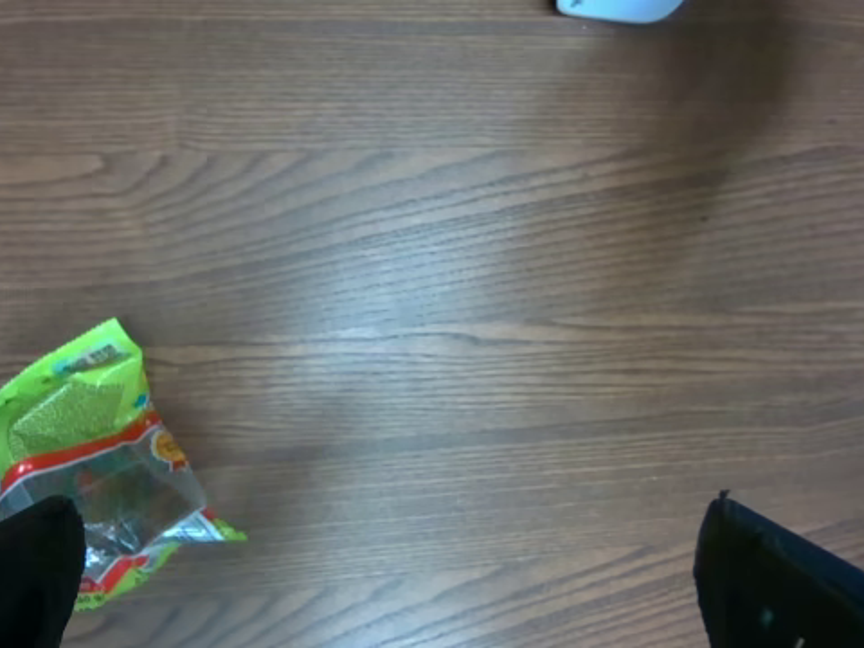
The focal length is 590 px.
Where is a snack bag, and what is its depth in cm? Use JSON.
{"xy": [65, 434], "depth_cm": 30.8}
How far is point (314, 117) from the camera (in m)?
0.39
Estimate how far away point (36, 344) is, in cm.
35.6
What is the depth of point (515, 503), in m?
0.40
